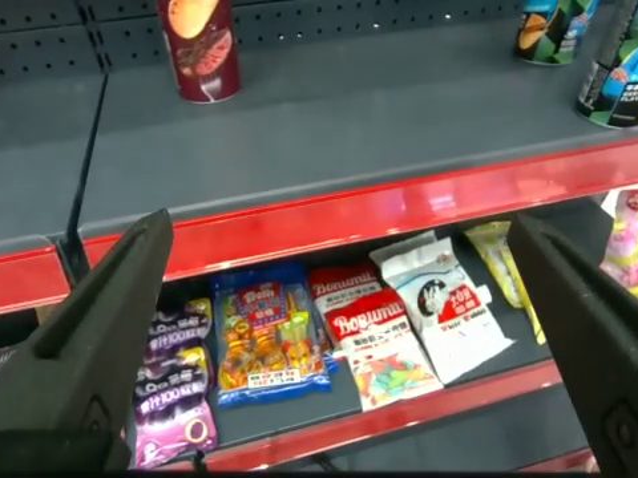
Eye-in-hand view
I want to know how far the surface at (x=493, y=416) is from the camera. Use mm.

~991 mm

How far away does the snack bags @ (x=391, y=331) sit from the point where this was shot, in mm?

~668 mm

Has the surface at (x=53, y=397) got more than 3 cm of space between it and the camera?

Yep

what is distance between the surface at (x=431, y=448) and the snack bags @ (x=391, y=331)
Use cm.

~45 cm

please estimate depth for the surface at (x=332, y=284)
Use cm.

~76 cm

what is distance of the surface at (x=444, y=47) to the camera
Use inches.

~21 in

